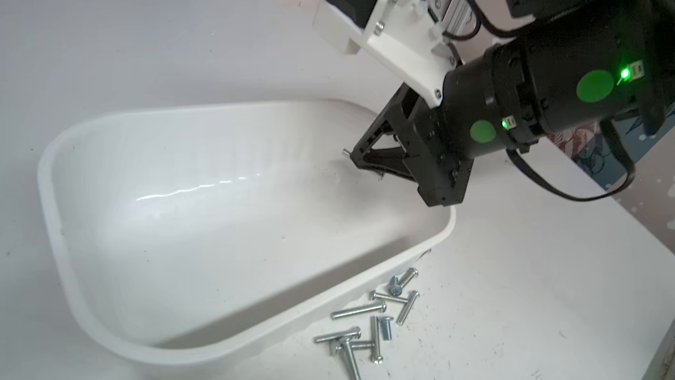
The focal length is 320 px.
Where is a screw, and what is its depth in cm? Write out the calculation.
Location: (412, 294)
Edge pixels: (397, 324), (416, 290)
Size in the image = sqrt((416 - 397)^2 + (324 - 290)^2) = 39 px
True size ≈ 3.2 cm
Depth = focal length * true size / size in the image = 320 * 3.2 / 39 = 26.3 cm
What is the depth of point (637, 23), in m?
0.13
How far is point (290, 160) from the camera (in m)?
0.32
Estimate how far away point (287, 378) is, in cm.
20.5
